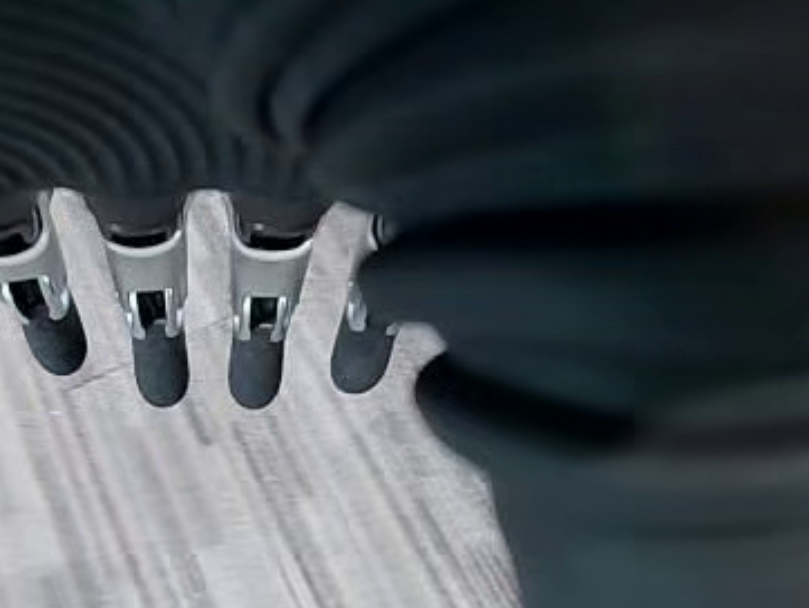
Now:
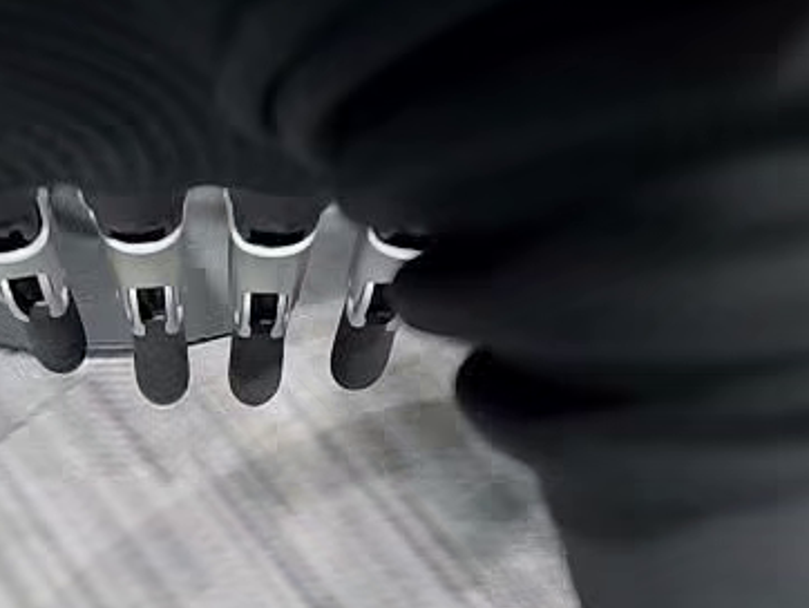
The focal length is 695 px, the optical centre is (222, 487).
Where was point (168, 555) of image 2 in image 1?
[189, 506]
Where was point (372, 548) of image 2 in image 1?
[370, 538]
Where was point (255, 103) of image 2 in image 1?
on the gripper
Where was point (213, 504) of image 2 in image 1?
[238, 471]
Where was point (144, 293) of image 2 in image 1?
on the gripper
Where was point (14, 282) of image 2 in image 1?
on the gripper
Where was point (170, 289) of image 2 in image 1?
on the gripper
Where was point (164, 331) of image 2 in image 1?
on the gripper
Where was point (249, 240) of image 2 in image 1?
on the gripper
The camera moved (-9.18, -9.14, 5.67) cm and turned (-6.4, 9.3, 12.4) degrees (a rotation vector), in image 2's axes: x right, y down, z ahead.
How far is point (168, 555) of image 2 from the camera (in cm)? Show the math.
In image 1: (189, 506)
Lens distortion: small
Corrected for the turn = (189, 506) rotated by (6.4, -9.3, -12.4) degrees = (71, 447)
Shift in y = 447 - 555 = -108 px
Pixels from centre = 447 - 487 = -40 px
Depth = (focal length × move down - pixels from centre × move ahead) / shift = (695 × (-9.14) - (-40) × 5.67) / (-108) = (-6352.3 - (-226.8)) / (-108) = -6125.5 / (-108) = 56.7 cm
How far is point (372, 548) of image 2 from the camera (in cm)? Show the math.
In image 1: (370, 538)
Lens distortion: small
Corrected for the turn = (370, 538) rotated by (6.4, -9.3, -12.4) degrees = (255, 440)
Shift in x = 255 - 372 = -117 px
Pixels from centre = 255 - 222 = 33 px
Depth = (focal length × move right - pixels from centre × move ahead) / shift = (695 × (-9.18) - 33 × 5.67) / (-117) = (-6380.1 - 187.11) / (-117) = -6567.21 / (-117) = 56.1 cm
